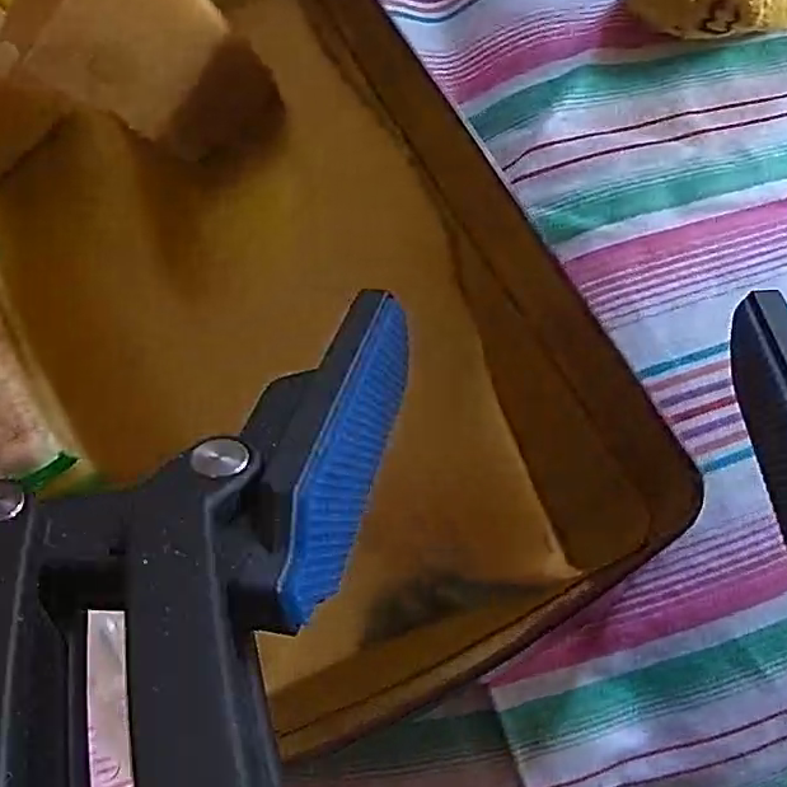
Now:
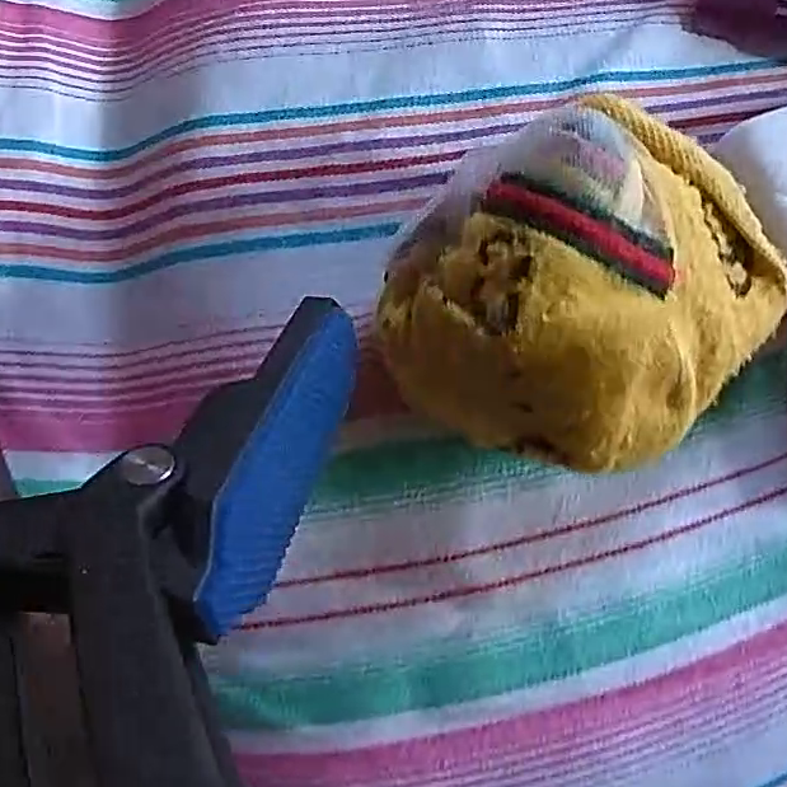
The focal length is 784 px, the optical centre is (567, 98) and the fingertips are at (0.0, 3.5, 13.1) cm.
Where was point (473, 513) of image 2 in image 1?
[688, 92]
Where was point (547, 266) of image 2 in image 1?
out of view
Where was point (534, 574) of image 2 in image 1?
[731, 125]
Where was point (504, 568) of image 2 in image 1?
[712, 122]
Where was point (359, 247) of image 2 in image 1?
out of view
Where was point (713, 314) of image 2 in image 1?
out of view
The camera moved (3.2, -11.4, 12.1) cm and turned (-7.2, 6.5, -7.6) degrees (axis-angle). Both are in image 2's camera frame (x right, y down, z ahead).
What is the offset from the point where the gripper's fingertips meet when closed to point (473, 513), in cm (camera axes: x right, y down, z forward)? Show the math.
In image 1: (688, 92)
Lens distortion: too large to triangulate
Estimated depth ≈ 14.1 cm
Right of the camera ≈ -1.9 cm
Down from the camera ≈ 8.3 cm
Offset = (right, down, depth) − fingertips = (-1.9, 8.3, 14.1) − (0.0, 3.5, 13.1) = (-1.9, 4.8, 1.0) cm
If I closed now, would that point be between the fingertips? no
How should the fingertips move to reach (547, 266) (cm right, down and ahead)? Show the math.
In image 1: out of view, so can't triangulate
Estimated depth ≈ 12.0 cm
Right of the camera = (x − centre x) × depth ÷ focal length = (547 − 567) × 12.0 ÷ 784 = -0.3 cm
Down from the camera = (y − centre y) × depth ÷ focal length = (266 − 98) × 12.0 ÷ 784 = 2.6 cm
Offset = (right, down, depth) − fingertips = (-0.3, 2.6, 12.0) − (0.0, 3.5, 13.1) = (-0.3, -0.9, -1.1) cm
If I closed now, would that point be between the fingertips? maybe
